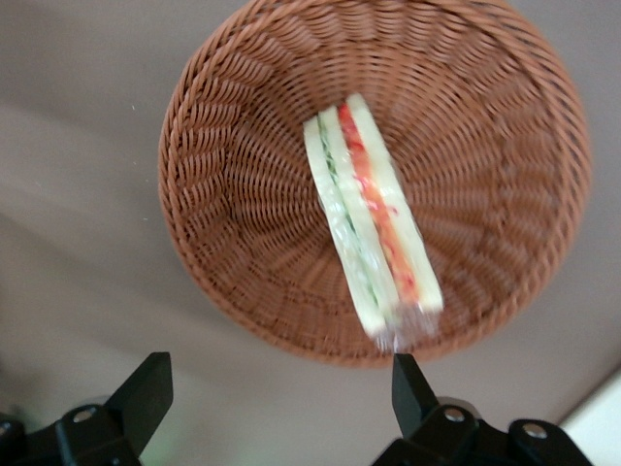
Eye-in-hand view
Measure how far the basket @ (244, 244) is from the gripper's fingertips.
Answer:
approx. 0.187 m
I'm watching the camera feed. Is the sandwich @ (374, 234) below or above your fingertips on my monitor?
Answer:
above
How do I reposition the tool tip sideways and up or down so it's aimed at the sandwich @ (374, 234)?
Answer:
right: 0.049 m; up: 0.043 m
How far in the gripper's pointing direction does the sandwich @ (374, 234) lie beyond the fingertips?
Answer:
approx. 0.070 m
